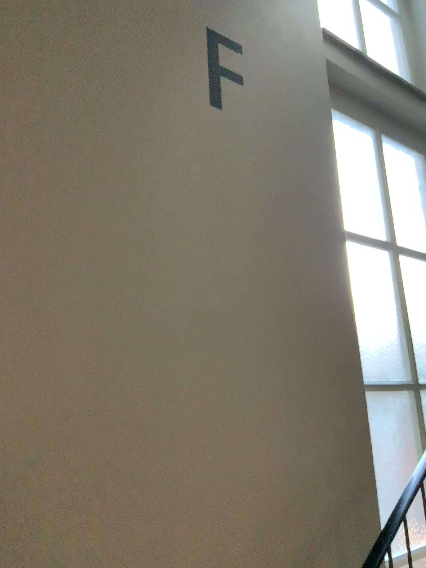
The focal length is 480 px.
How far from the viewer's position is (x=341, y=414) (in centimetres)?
207

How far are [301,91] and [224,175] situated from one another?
0.84m

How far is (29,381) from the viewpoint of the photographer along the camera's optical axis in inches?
51.8

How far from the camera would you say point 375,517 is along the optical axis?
206cm

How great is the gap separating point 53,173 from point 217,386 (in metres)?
0.91

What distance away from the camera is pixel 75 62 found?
65.4 inches

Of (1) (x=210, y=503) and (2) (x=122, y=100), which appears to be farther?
(2) (x=122, y=100)

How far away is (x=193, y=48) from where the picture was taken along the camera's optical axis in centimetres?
205

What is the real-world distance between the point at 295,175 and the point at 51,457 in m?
1.61

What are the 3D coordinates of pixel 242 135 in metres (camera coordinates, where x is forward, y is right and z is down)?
(2.11, 0.13, -0.63)

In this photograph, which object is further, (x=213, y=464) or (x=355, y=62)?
(x=355, y=62)

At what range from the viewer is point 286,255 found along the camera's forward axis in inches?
82.1

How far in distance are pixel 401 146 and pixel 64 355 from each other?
9.91ft

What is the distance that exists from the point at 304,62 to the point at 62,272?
1844 millimetres

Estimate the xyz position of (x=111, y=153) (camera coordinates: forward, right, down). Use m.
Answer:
(1.66, -0.35, -0.43)

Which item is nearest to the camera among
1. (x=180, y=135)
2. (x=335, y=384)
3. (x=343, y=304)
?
(x=180, y=135)

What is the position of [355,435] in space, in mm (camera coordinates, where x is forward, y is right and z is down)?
(2096, 627, 689)

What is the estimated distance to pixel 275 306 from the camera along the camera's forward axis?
197 centimetres

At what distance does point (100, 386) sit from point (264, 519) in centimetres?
78

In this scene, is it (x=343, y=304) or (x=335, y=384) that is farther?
(x=343, y=304)

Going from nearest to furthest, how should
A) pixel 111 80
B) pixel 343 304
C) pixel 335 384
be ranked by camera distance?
1. pixel 111 80
2. pixel 335 384
3. pixel 343 304

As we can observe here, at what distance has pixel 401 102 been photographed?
3.33 m

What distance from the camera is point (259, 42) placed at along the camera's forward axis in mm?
2352
